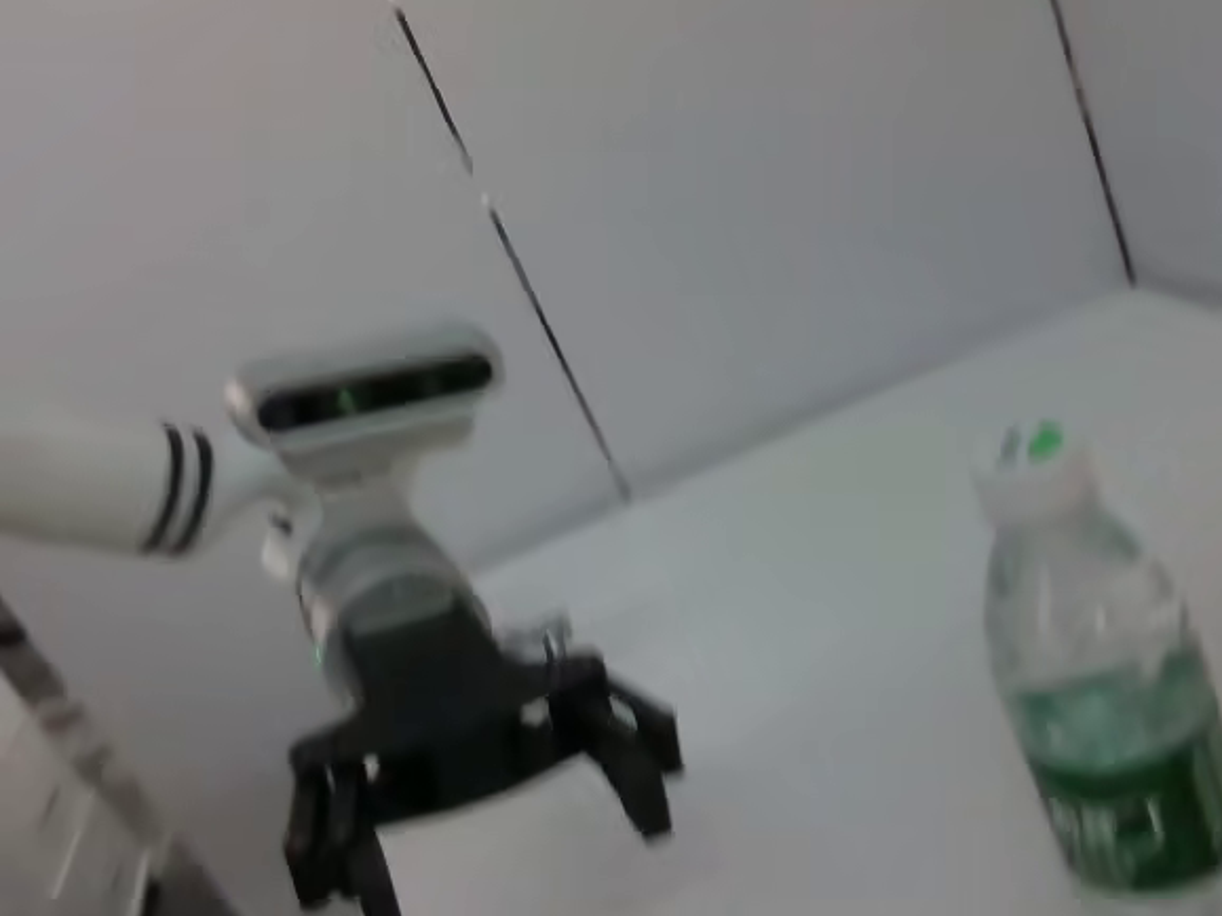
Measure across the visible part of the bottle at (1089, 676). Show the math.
Physical span ≈ 5.7 cm
Edge pixels: (1004, 706), (1195, 639)
Span in the image = sqrt((1195 - 1004)^2 + (706 - 639)^2) = 202 px
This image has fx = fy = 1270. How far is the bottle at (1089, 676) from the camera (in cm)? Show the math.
Depth = focal length * physical span / span in the image = 1270 * 5.7 / 202 = 35.8 cm
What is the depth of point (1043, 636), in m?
0.37
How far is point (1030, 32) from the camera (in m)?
0.87
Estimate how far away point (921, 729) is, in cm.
55.6
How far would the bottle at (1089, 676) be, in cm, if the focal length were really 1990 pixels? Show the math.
Depth = focal length * physical span / span in the image = 1990 * 5.7 / 202 = 56.2 cm
